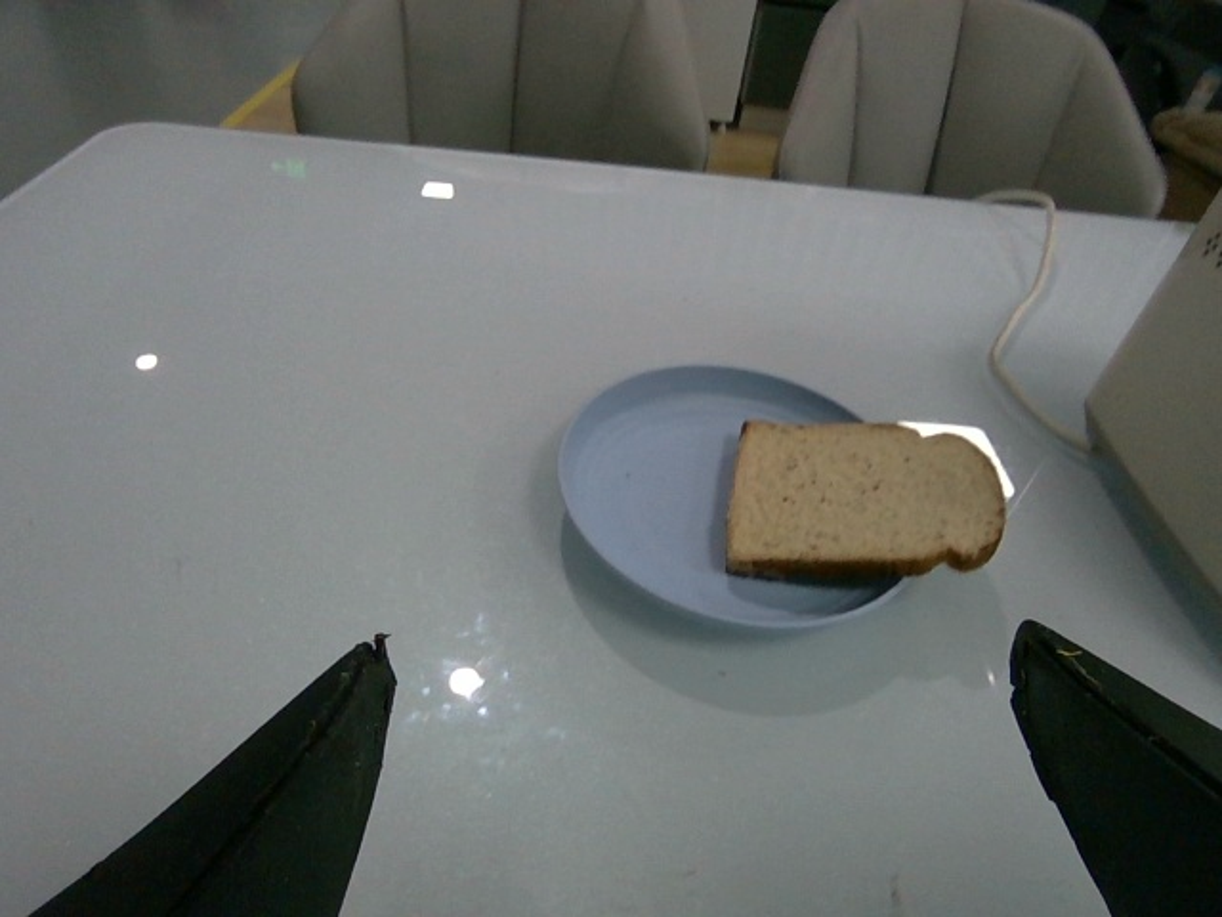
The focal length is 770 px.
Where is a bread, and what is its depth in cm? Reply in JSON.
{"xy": [833, 501], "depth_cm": 38.7}
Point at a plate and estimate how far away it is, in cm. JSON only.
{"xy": [652, 447], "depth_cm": 45.2}
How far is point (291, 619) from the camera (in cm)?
34.7
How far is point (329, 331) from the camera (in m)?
0.52
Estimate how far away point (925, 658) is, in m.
0.36
